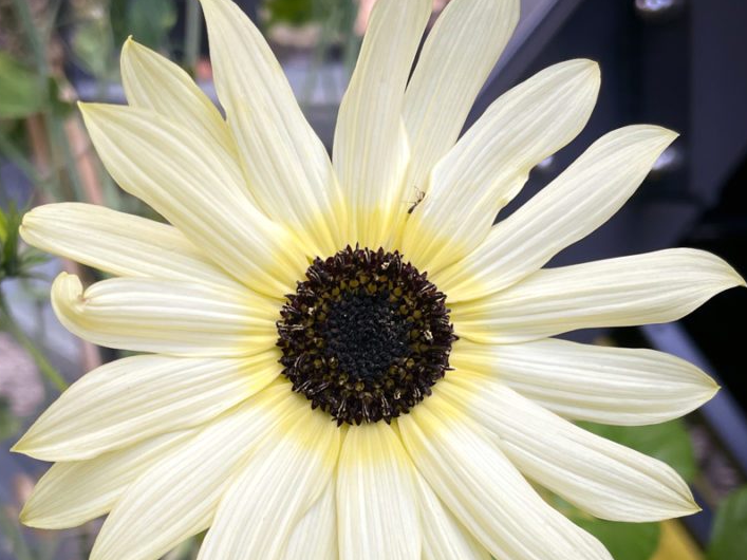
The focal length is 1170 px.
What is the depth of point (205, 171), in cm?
15.1
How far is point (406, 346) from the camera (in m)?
0.175
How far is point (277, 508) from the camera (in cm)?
15.7
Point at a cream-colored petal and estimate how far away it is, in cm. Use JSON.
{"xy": [381, 107], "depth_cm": 15.4}
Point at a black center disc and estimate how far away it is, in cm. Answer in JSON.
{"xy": [363, 335], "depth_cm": 17.7}
